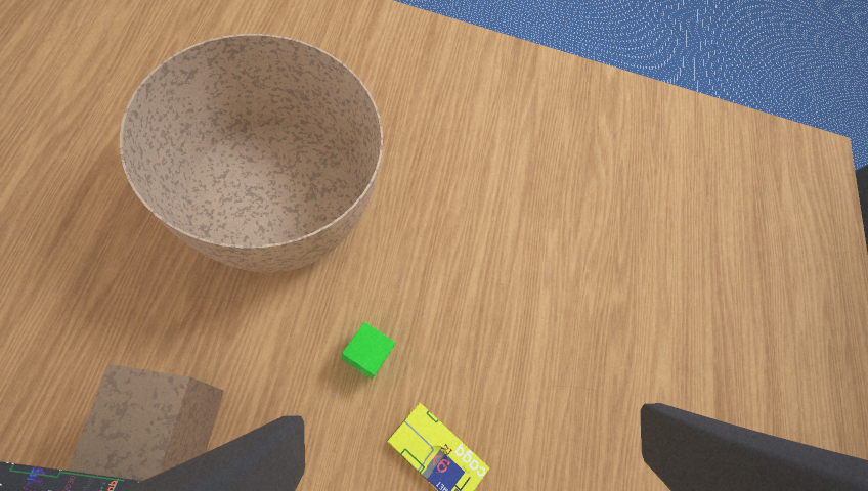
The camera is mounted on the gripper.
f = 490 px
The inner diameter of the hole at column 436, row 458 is 1.9 cm.
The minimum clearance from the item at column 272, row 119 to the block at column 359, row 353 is 6.3 cm.
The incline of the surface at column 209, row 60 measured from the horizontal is 87 degrees.
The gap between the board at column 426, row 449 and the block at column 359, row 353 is 4.1 cm.
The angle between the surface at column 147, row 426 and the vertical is 90 degrees.
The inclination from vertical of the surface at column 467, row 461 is 90 degrees.
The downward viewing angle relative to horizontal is 67 degrees.
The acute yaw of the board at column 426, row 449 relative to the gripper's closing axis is 43 degrees.
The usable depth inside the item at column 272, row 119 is 10.0 cm.
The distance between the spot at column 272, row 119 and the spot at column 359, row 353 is 24.0 cm.
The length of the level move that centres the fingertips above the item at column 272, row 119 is 23.4 cm.
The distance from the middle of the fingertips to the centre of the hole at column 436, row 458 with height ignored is 4.3 cm.
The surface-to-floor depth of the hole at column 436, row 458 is 0.5 cm.
